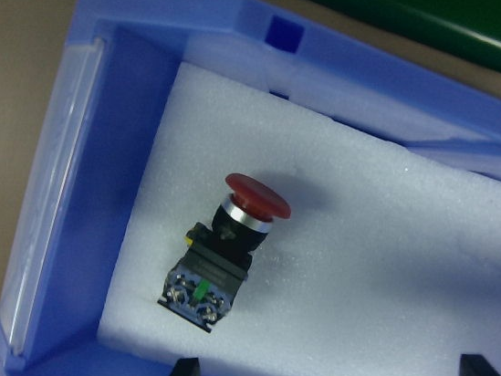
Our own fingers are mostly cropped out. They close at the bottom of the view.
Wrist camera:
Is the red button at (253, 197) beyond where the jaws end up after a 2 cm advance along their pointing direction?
yep
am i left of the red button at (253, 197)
nope
